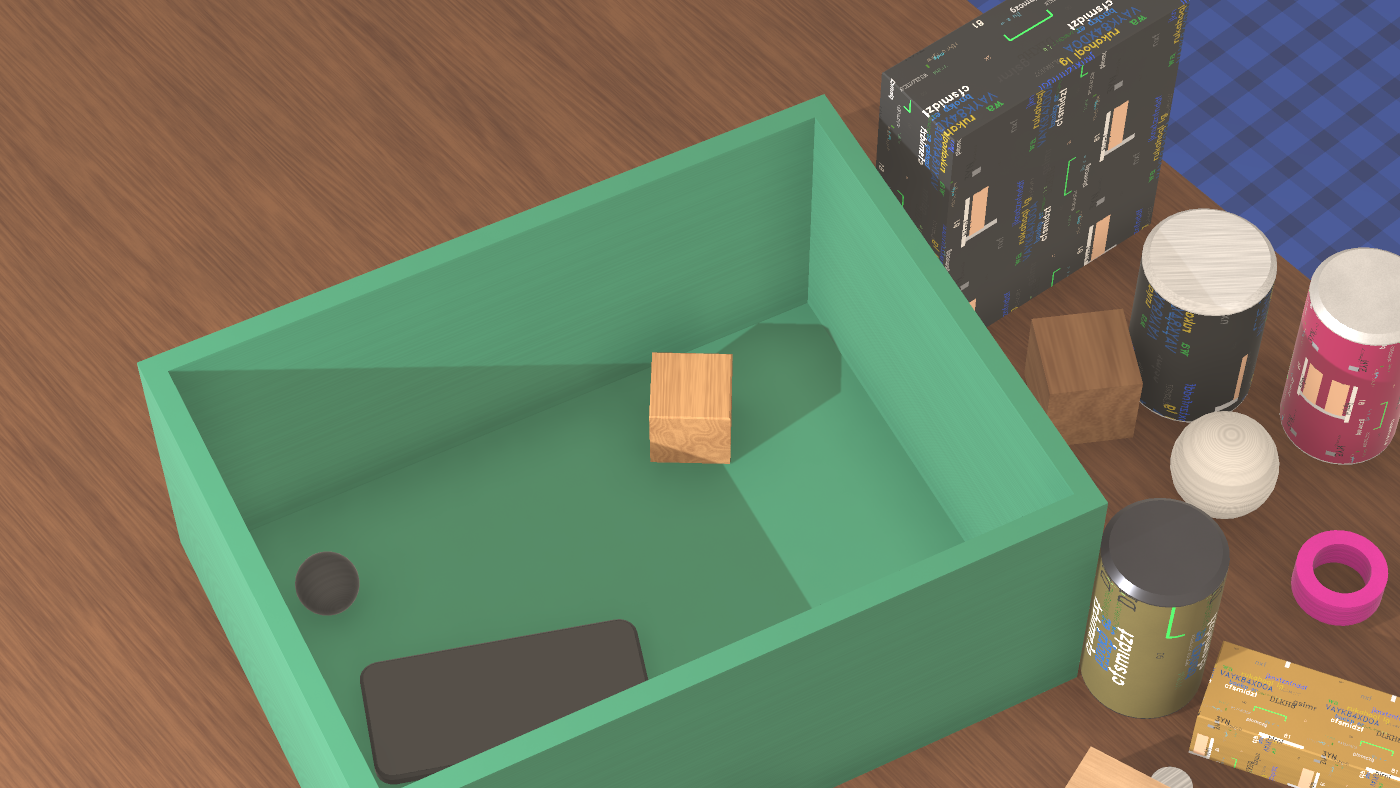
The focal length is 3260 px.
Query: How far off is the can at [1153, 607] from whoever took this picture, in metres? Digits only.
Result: 1.65
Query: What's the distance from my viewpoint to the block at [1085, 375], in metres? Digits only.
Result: 1.81
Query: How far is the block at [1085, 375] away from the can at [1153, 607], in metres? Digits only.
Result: 0.20
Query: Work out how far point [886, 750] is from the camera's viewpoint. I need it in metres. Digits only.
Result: 1.72
